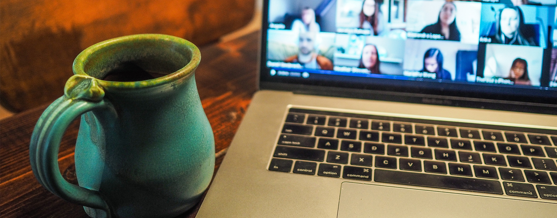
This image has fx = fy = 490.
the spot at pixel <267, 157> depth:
39.4 cm
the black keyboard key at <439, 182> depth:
36.3 cm
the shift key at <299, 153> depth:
39.3 cm
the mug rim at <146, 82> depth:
28.0 cm
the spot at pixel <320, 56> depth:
46.0 cm
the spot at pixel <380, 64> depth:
45.2 cm
